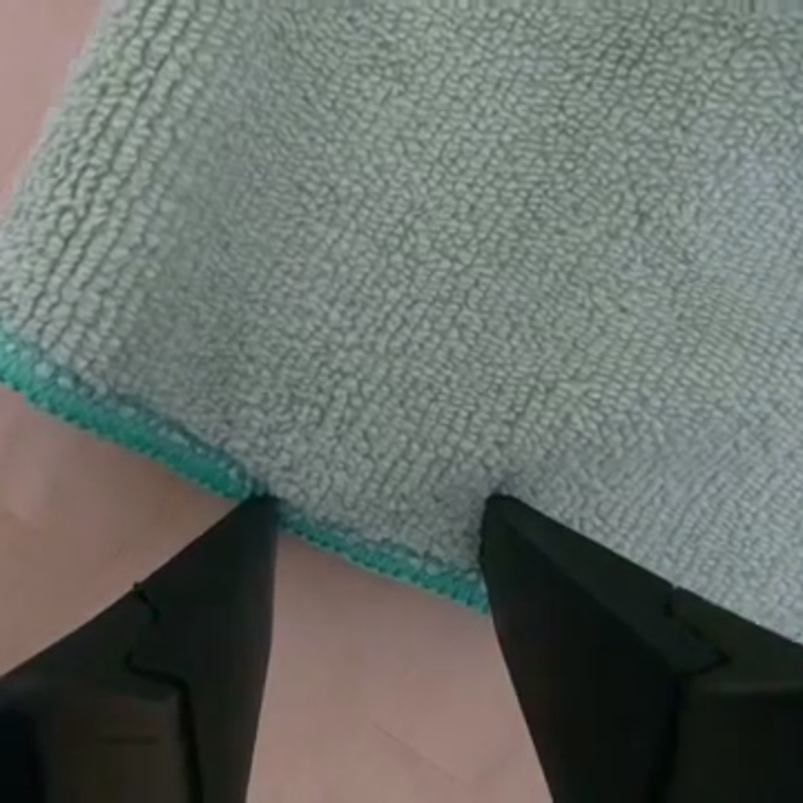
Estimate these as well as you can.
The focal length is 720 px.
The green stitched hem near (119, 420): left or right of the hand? Left.
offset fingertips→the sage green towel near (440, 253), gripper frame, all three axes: Right: 0.3in; up: 1.6in; forward: 0.4in.
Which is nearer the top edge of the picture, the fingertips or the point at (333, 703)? The fingertips.
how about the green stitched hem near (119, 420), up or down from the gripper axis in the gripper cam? Up.
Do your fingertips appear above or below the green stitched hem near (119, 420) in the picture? Below.
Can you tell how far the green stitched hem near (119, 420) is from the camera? Around 3.9in.
